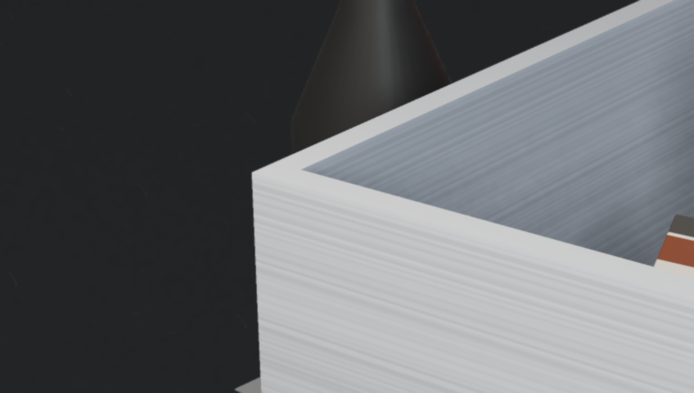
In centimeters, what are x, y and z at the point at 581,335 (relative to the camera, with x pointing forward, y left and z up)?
(67.8, -7.6, -4.5)

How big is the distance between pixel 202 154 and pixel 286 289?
100.63 inches

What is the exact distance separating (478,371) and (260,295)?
0.098 metres

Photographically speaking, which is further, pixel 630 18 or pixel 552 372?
pixel 630 18

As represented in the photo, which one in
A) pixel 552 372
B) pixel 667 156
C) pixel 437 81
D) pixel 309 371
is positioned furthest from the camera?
pixel 667 156

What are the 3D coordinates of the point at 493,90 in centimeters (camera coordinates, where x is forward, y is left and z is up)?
(84.0, -5.8, 4.2)

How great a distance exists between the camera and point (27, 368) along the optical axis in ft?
8.583

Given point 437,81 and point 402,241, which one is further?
point 437,81

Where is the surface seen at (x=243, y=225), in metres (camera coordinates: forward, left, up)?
(3.029, 0.149, -0.042)

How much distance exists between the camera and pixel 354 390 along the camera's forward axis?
0.752m

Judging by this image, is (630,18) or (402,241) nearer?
(402,241)

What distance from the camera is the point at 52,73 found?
3.699 m

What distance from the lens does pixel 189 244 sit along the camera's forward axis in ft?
9.743

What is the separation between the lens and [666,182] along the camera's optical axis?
38.17 inches

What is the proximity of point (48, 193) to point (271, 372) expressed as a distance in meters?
2.424

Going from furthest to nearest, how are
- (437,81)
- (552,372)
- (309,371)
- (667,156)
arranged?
(667,156), (437,81), (309,371), (552,372)

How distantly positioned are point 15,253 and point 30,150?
417 millimetres

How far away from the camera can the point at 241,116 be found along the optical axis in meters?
3.464

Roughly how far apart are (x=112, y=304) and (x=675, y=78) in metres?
1.898

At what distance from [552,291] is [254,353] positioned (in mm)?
1976

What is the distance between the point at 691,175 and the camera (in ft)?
3.237

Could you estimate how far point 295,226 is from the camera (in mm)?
746

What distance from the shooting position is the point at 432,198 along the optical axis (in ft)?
2.699
